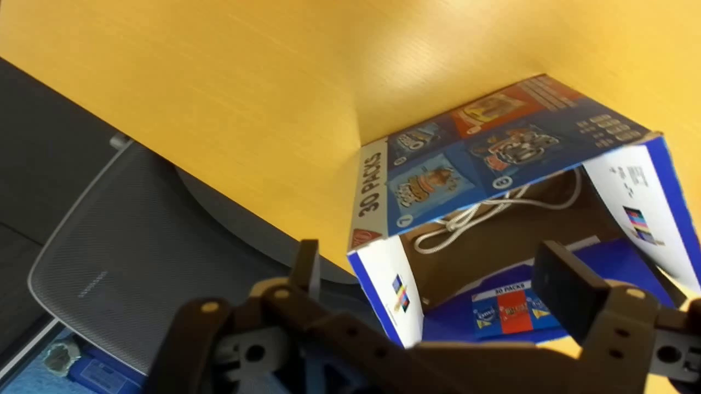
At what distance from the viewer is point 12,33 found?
514 mm

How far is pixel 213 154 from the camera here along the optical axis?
565mm

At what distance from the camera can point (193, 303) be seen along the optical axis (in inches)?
4.26

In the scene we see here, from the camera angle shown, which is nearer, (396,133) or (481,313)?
(481,313)

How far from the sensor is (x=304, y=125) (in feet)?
1.73

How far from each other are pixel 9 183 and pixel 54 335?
2.336ft

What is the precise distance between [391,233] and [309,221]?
301mm

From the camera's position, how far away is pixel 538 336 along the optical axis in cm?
35.5

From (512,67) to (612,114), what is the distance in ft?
0.59

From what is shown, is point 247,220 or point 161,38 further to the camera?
point 247,220

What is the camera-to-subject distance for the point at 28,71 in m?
0.54

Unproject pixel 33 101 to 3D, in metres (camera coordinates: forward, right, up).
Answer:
(1.466, -1.164, 0.357)

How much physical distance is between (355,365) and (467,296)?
0.37 m

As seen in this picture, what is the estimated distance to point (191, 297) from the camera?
606 millimetres

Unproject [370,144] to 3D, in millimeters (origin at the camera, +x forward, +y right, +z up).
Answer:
(516, 23, 70)

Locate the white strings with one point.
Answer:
(459, 224)

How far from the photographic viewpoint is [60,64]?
20.75 inches

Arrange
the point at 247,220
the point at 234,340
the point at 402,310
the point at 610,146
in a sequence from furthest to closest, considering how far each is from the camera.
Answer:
the point at 247,220 → the point at 402,310 → the point at 610,146 → the point at 234,340
